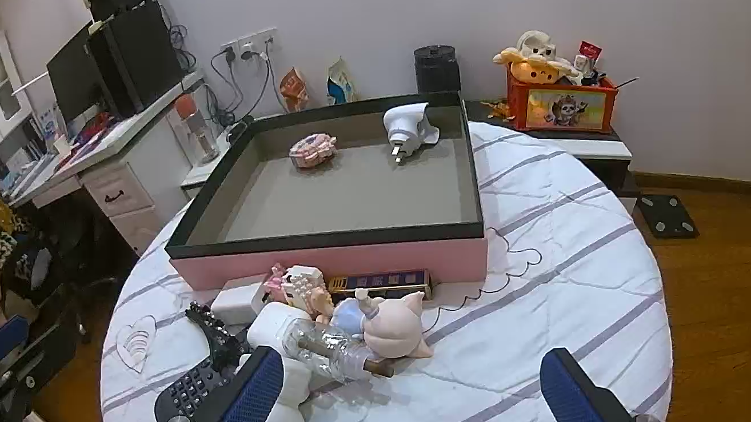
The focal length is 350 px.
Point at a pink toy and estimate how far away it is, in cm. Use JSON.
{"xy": [315, 148], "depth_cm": 39.1}
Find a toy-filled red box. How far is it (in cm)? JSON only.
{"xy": [537, 107], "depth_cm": 92.6}
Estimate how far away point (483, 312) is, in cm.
25.2
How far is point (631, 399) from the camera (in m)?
0.186
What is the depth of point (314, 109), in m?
0.408
